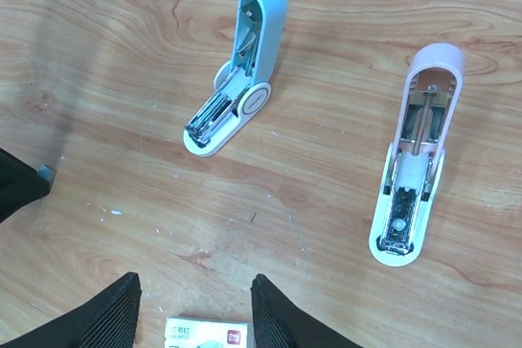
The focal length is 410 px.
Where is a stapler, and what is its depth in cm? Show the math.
Location: (238, 100)
Opposite edges: (220, 69), (270, 90)
Span in pixels = √((270 - 220)² + (90 - 69)²) = 54 px
True span ≈ 3.4 cm
Distance = focal length × true span / span in pixels = 410 × 3.4 / 54 = 25.8 cm
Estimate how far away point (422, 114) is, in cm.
19.1
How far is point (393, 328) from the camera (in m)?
0.230
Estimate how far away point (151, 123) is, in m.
0.302
